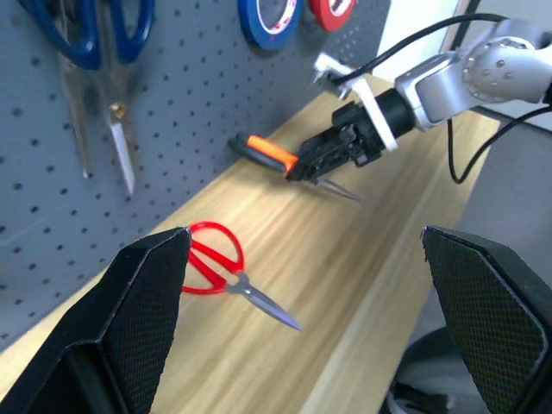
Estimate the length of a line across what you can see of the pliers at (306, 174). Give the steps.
Actual size ≈ 16.3 cm
Edge pixels: (236, 137), (352, 199)
Size in pixels = √((352 - 236)² + (199 - 137)²) = 132 px
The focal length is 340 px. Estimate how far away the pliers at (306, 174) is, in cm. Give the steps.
Distance from the camera = focal length × actual size / size in pixels = 340 × 16.3 / 132 = 42.0 cm
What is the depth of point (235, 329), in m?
0.300
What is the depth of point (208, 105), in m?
0.360
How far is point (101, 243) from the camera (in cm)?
32.2
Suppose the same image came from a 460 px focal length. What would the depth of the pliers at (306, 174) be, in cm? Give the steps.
Distance from the camera = focal length × actual size / size in pixels = 460 × 16.3 / 132 = 56.8 cm
